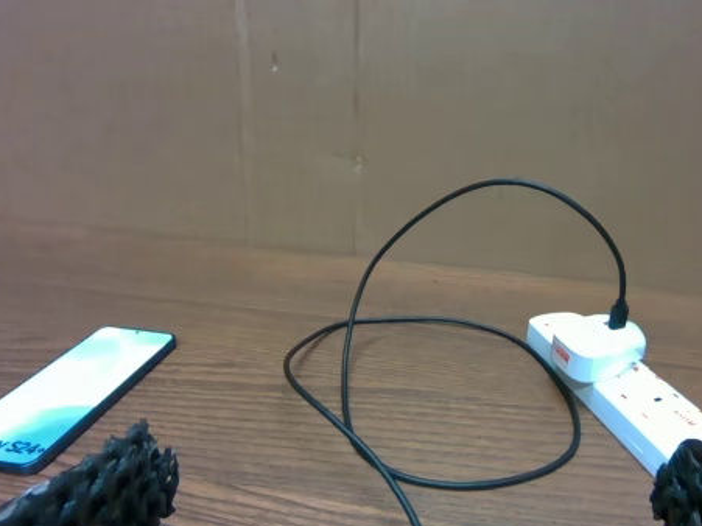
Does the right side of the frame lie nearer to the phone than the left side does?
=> no
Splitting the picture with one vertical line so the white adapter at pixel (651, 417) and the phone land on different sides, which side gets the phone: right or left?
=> left
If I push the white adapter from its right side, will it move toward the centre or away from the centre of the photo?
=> toward the centre
